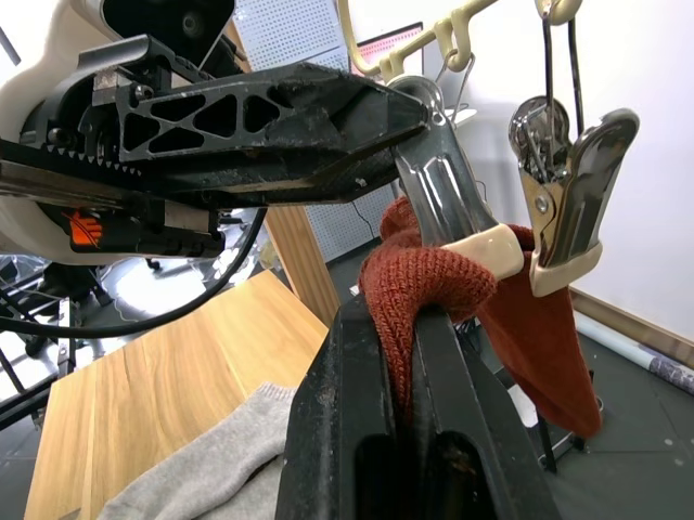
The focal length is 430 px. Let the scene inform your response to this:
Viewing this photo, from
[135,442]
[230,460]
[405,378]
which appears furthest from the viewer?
[135,442]

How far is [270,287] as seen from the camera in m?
0.535

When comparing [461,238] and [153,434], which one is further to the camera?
[153,434]

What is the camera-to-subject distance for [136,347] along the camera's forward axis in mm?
509

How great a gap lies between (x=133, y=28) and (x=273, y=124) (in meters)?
0.081

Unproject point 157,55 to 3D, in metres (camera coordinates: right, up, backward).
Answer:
(-0.048, 0.051, -0.105)

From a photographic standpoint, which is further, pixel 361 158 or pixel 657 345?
pixel 657 345

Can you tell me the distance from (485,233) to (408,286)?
29mm

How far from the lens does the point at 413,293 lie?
77 mm

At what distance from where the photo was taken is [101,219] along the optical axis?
0.107 meters

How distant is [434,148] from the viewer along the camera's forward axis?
99 millimetres

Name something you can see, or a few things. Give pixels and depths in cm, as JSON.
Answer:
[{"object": "red sock", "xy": [434, 286], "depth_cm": 7.9}]

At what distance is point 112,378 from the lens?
46.9 centimetres

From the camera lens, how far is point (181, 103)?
0.300ft

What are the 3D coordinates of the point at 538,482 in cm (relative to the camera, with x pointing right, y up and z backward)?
(2.5, -3.0, -5.6)

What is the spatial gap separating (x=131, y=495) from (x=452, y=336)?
33.2 cm

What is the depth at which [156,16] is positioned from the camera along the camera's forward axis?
0.135 metres
